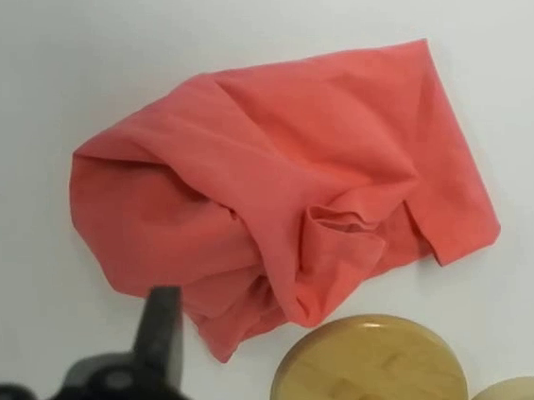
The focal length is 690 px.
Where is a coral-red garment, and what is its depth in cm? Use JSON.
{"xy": [285, 182], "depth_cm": 42.1}
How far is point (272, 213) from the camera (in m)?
0.41
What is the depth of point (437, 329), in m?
0.57
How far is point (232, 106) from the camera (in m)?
0.44
